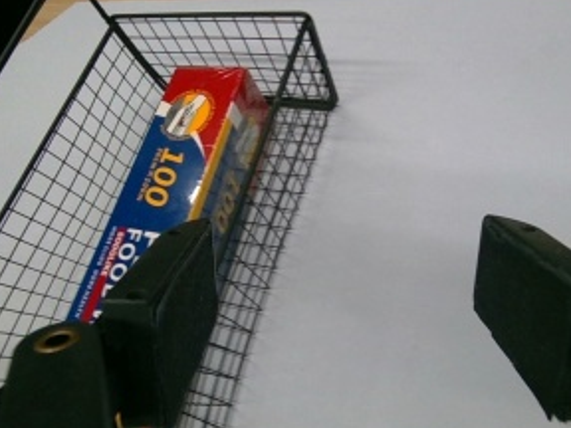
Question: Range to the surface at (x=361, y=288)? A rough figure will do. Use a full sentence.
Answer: The surface at (x=361, y=288) appears at a camera distance of 0.24 meters.

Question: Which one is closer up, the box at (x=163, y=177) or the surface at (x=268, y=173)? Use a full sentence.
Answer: The box at (x=163, y=177) and the surface at (x=268, y=173) differ in depth, and the closer of them is the box at (x=163, y=177).

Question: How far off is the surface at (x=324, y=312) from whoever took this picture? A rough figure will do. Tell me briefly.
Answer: The depth of the surface at (x=324, y=312) is 0.24 meters.

